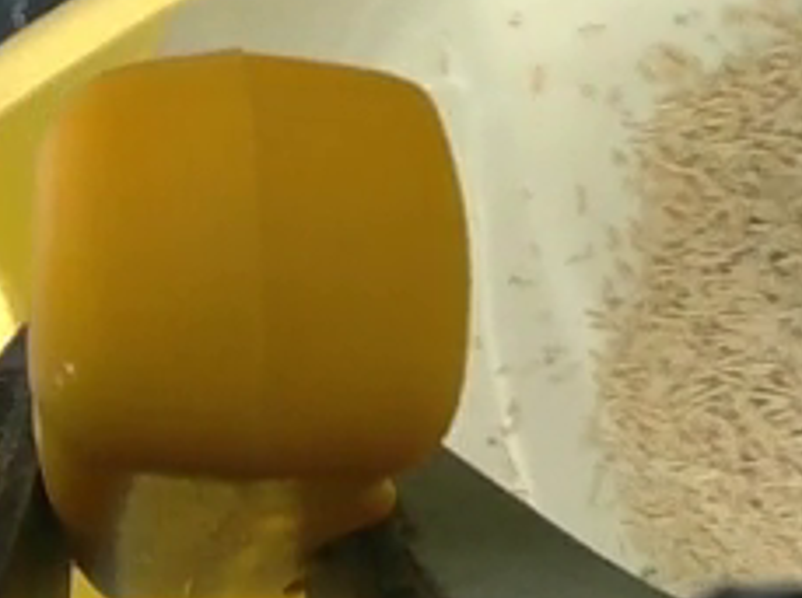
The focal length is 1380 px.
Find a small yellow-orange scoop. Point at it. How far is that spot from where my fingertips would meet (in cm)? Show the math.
Where the fingertips would meet: at (197, 361), depth ≈ 14.9 cm
Small yellow-orange scoop: at (250, 305), depth ≈ 8.1 cm
Forward = object depth − fingertip depth = 8.1 − 14.9 = -6.8 cm
Right of the fingertips ≈ 0.4 cm
Down from the fingertips ≈ -1.2 cm
Distance = √(forward² + right² + down²) = √((-6.8)² + 0.4² + (-1.2)²) = 6.9 cm
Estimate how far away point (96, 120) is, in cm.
8.5
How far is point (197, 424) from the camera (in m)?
0.081
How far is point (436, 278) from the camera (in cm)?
8.4
